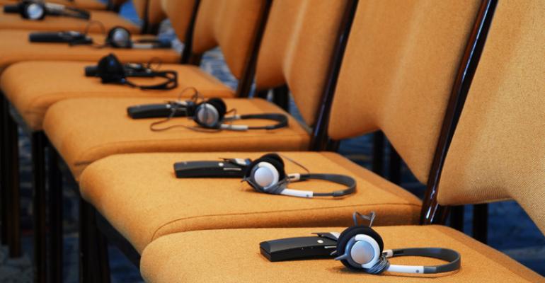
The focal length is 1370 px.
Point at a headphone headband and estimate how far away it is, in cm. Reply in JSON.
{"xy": [376, 259], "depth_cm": 174.8}
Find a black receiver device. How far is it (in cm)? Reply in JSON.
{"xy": [212, 168], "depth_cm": 216.4}
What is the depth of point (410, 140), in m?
2.127
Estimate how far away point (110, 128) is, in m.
2.456
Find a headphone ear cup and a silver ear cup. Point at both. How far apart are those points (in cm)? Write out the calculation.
Headphone ear cup: pixel (353, 233), depth ≈ 174.4 cm
Silver ear cup: pixel (362, 252), depth ≈ 174.0 cm
Offset across the image ≈ 2.5 cm
Depth offset = 174.4 - 174.0 = 0.4 cm
Distance = √(offset across the image² + depth offset²) = √(2.5² + 0.4²) = 2.5 cm
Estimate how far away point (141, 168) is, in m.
2.195
